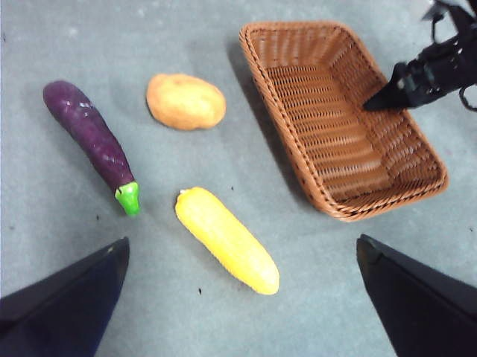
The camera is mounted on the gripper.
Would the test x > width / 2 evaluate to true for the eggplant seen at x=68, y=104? no
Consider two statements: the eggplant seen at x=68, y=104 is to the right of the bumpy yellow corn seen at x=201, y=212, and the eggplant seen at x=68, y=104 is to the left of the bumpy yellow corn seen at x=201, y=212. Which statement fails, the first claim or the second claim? the first claim
